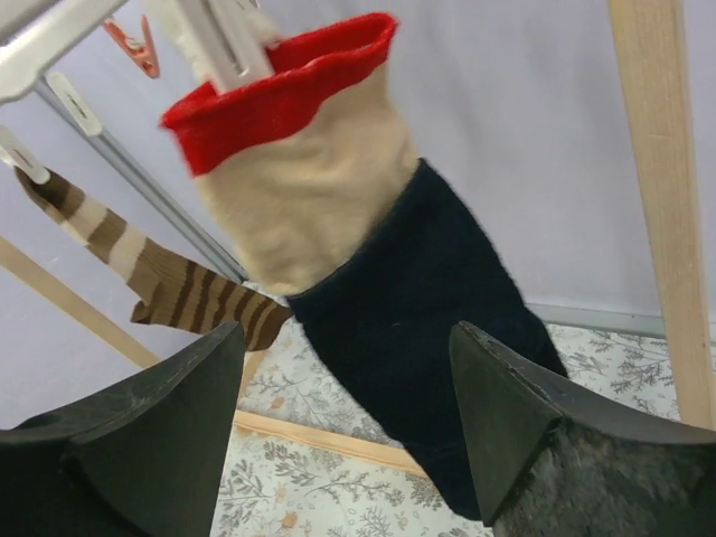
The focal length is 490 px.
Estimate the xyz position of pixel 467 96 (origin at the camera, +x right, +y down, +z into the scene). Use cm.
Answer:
(9.1, -14.4, 40.8)

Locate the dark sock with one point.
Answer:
(418, 324)

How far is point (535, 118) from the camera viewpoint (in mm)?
394

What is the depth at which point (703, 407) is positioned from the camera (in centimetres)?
20.6

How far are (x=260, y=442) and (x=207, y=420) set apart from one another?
0.592 m

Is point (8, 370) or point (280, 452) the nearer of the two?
point (280, 452)

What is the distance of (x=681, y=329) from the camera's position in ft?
0.568

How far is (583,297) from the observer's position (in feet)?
1.776

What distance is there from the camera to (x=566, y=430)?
0.071 metres

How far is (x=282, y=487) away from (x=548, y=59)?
1.755ft

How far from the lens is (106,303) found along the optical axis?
0.818 m

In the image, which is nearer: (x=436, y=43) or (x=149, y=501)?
(x=149, y=501)

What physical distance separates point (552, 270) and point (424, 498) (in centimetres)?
27.7

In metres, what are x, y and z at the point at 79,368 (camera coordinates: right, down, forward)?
(-0.464, 0.167, 0.791)

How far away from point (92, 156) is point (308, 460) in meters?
0.602

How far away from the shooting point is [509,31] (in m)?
0.350

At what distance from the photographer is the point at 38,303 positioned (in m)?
0.743

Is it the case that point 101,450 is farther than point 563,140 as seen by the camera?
No
